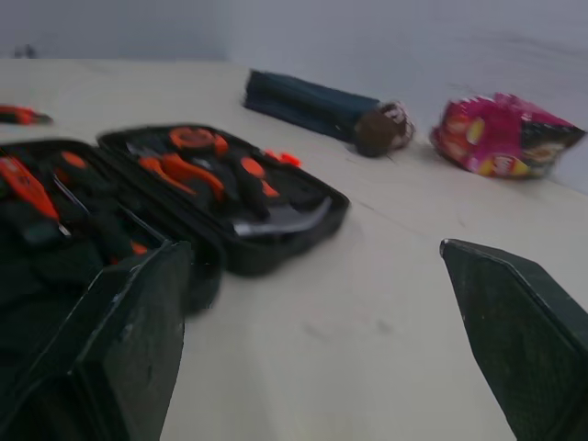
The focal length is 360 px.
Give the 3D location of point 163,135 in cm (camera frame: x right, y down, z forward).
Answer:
(-14.9, -10.0, 41.5)

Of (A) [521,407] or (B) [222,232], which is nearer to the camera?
(A) [521,407]

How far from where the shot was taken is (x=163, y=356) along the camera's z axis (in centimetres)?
7.4

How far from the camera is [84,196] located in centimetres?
28.6

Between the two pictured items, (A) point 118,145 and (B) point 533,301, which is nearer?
(B) point 533,301

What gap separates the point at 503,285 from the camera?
0.072 meters

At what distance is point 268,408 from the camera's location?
0.599 ft

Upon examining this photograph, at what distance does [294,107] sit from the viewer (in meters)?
0.633

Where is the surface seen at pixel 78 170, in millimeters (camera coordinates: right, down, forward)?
(-182, -44, 304)

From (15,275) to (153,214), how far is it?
0.094m

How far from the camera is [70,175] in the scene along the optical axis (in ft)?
0.992

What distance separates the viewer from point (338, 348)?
0.226 metres

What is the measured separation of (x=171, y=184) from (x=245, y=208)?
0.066m

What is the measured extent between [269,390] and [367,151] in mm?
427

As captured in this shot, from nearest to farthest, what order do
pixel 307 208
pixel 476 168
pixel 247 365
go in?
pixel 247 365 → pixel 307 208 → pixel 476 168

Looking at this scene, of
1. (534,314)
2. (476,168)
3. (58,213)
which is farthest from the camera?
(476,168)

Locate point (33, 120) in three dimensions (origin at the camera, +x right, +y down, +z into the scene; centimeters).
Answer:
(-31.8, -12.4, 43.9)

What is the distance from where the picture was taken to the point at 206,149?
0.392m

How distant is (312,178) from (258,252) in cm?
13.9

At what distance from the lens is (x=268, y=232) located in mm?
284

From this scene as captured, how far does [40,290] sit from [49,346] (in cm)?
18.4

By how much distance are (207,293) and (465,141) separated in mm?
497

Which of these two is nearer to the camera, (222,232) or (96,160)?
(222,232)
